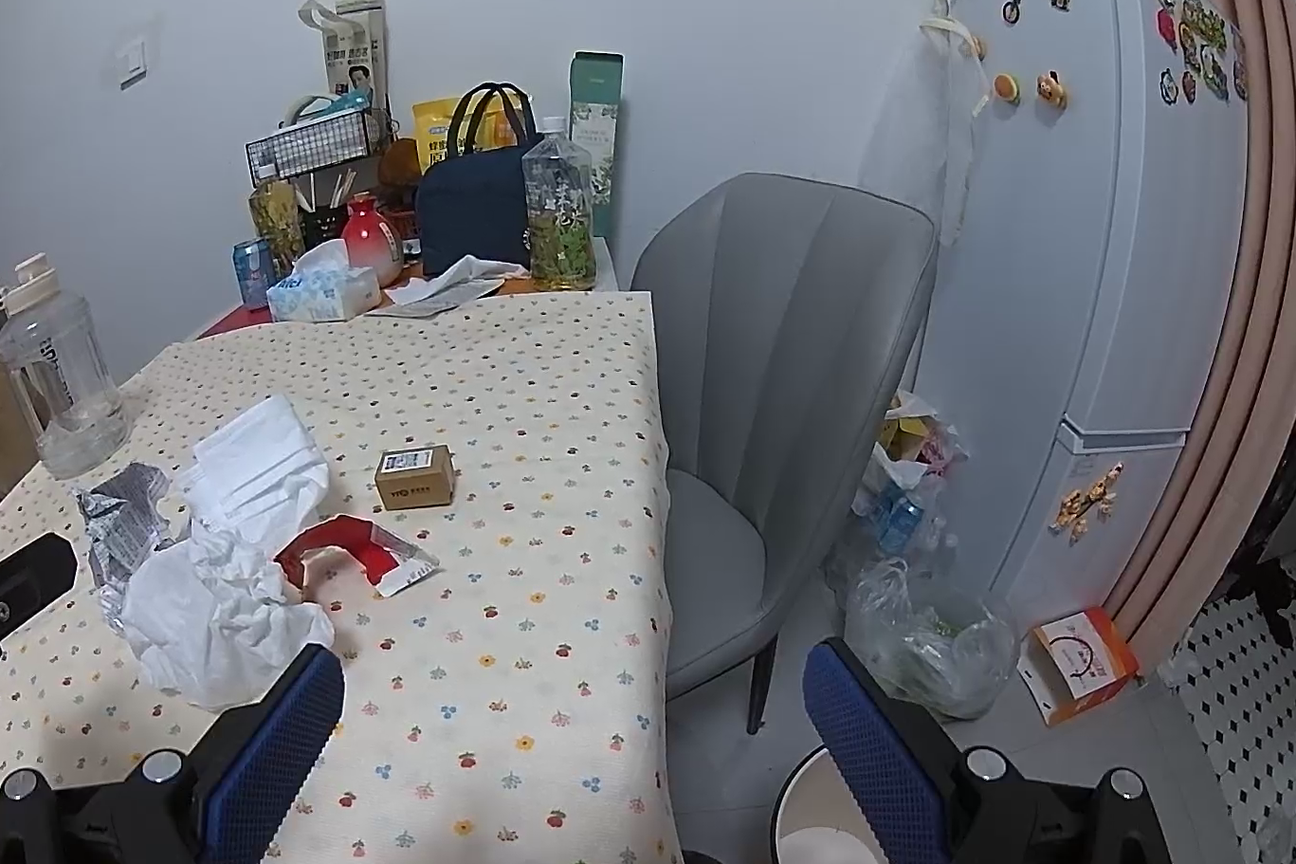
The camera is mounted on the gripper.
- Which way should the camera pan to push the fridge seen at column 1031, row 296 further from the centre of the view, left or right? Answer in JSON.
- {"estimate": "left"}
- After a horizontal flip of this frame, like a selfie preview, where would the torn red wrapper appear: left or right? Answer in JSON.
- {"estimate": "right"}
- If the white tissue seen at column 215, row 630 were dragged vertically to the bottom of the photo, would the bottom-right quarter contain it? Answer in JSON.
- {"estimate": "no"}
